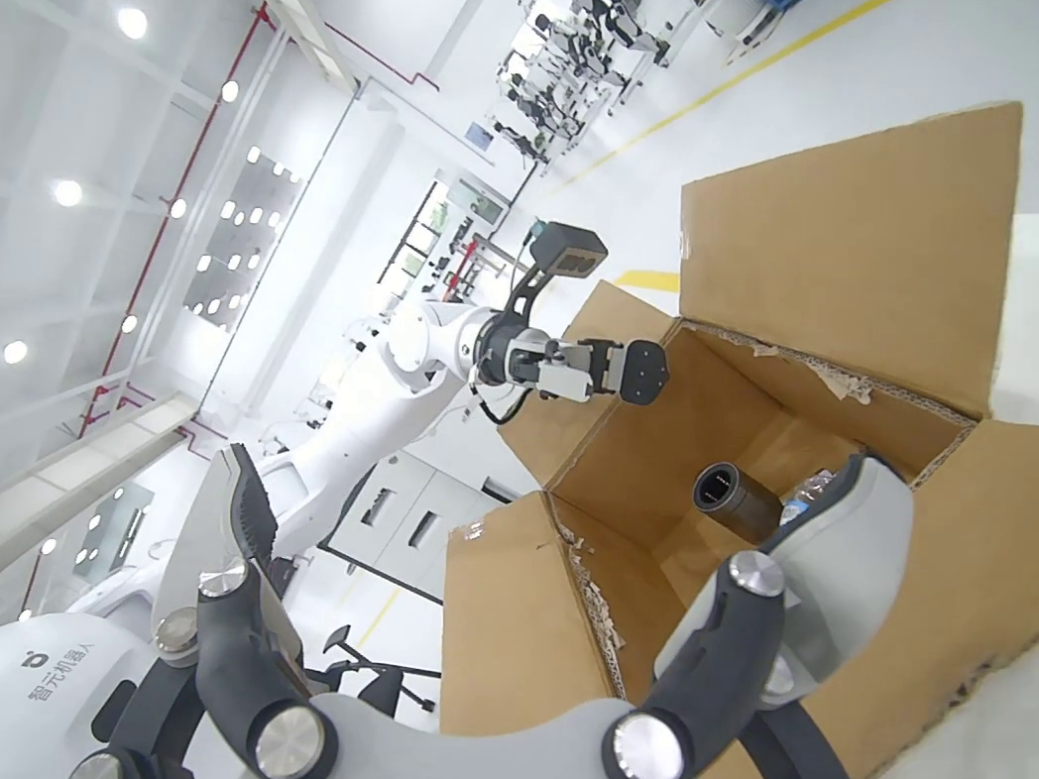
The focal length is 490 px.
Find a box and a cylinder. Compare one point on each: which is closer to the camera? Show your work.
Box: pixel (851, 224), depth ≈ 23.9 cm
Cylinder: pixel (731, 497), depth ≈ 41.5 cm
Comparison: 23.9 < 41.5
Answer: box
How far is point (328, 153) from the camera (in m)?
5.35
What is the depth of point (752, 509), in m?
0.42
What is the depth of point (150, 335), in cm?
527.4
